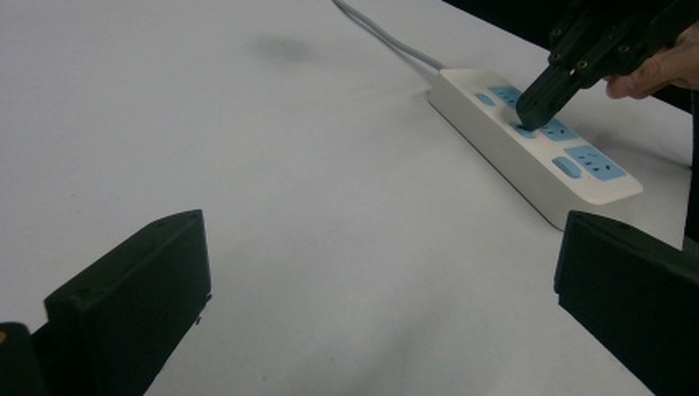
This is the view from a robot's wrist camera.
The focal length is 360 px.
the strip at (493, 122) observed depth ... 26 cm
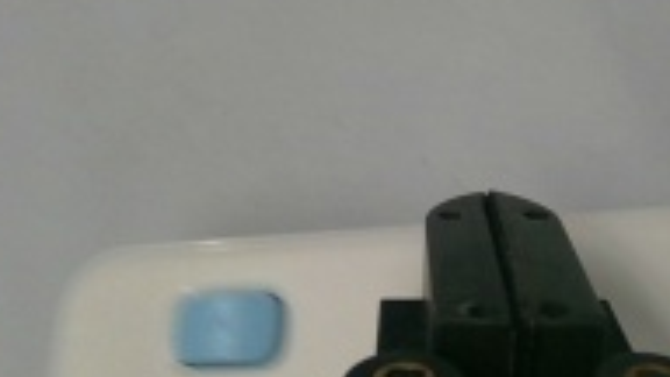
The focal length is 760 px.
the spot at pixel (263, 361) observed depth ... 12 cm
